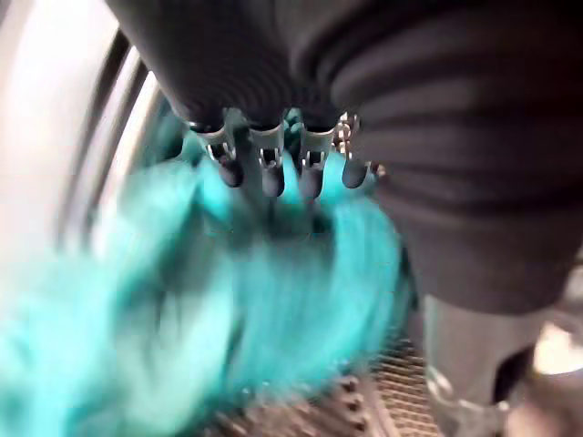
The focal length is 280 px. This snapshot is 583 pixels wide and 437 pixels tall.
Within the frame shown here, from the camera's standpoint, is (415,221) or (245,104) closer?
(415,221)

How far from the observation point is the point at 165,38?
0.067 metres

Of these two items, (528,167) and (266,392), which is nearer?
(528,167)

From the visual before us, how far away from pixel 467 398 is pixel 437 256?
0.046 m

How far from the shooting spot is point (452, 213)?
0.058m

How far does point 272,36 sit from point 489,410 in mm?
111

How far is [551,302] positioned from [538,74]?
4.8 centimetres

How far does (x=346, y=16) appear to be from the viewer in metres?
0.048

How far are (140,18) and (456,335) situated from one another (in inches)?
4.12

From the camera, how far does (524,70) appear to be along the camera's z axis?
0.042m

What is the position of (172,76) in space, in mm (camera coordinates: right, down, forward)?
(-36, -46, 83)

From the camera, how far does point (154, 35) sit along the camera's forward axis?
67 millimetres

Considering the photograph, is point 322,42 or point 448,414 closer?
point 322,42

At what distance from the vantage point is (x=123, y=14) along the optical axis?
0.062m

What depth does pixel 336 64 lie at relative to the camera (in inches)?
2.52

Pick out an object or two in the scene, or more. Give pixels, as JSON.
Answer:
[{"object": "teal laundry", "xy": [209, 301]}]

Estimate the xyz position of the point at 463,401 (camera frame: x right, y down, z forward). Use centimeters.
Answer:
(4.7, 4.7, 8.1)

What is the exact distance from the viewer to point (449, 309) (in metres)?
0.072
